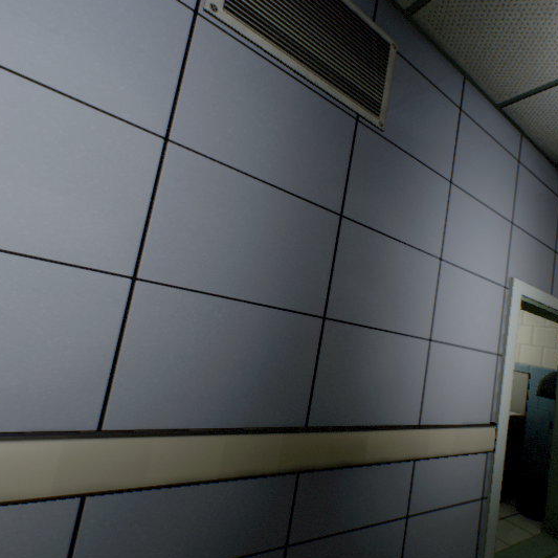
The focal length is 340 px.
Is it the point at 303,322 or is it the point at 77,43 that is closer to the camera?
the point at 77,43

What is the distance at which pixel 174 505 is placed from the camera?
116cm

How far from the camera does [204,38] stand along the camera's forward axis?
1240mm

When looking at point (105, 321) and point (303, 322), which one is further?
point (303, 322)

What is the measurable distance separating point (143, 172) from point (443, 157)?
1733 millimetres

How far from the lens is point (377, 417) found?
66.7 inches

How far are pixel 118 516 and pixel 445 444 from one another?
172cm

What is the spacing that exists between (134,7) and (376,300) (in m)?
1.50

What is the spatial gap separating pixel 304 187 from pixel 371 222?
0.43 meters

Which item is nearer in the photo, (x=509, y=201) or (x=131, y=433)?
(x=131, y=433)

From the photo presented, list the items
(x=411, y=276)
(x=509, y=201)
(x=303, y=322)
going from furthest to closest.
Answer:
(x=509, y=201) > (x=411, y=276) > (x=303, y=322)

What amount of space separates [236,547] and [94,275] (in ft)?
3.75

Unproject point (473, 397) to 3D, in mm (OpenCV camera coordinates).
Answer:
(1292, 784, 2175)

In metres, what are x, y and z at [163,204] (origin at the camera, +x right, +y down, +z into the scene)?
(-0.39, -0.25, 1.16)

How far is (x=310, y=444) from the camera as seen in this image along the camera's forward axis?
4.60ft

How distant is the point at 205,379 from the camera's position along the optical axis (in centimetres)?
122

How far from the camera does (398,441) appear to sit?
170 cm

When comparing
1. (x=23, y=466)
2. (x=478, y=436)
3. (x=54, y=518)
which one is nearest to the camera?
(x=23, y=466)

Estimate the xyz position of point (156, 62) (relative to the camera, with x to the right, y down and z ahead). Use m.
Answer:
(-0.41, -0.73, 1.15)

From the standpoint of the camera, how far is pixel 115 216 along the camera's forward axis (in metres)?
1.08

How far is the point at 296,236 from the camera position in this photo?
144cm

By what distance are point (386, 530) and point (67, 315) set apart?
6.06 ft

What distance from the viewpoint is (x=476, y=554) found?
7.16 feet
